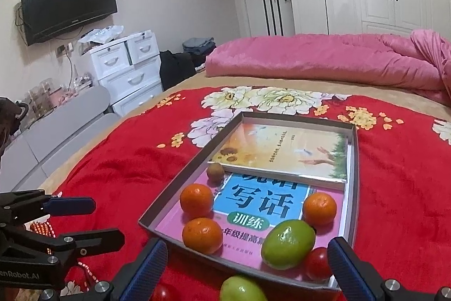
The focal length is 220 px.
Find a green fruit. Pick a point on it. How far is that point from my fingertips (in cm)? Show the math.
Where the fingertips would meet: pixel (250, 239), depth ~ 12.9 cm
Green fruit: pixel (288, 244), depth ~ 18.3 cm
Forward = object depth - fingertip depth = 18.3 - 12.9 = 5.4 cm
Right of the fingertips ~ 3.3 cm
Down from the fingertips ~ 2.0 cm
Straight-line distance = sqrt(forward**2 + right**2 + down**2) = sqrt(5.4**2 + 3.3**2 + 2.0**2) = 6.6 cm
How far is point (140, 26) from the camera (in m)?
1.452
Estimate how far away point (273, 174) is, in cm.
29.5
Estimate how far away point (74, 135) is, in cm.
93.1
